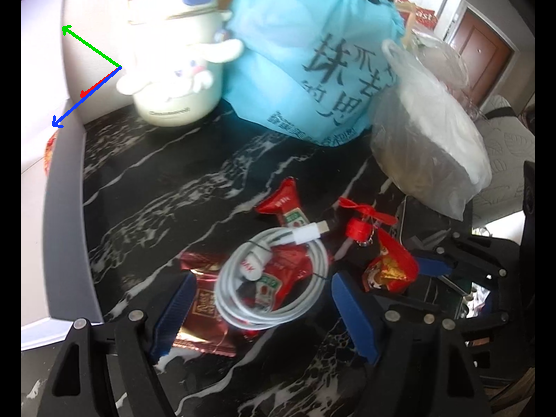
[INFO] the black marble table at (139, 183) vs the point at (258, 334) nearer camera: The point at (258, 334).
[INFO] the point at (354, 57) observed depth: 11.7 centimetres.
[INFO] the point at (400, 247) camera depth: 12.7 centimetres.
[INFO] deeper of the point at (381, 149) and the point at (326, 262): The point at (381, 149).
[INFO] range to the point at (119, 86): 10.9 centimetres.
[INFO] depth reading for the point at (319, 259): 13.3 centimetres.
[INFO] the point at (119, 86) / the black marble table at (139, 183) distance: 8.6 centimetres.
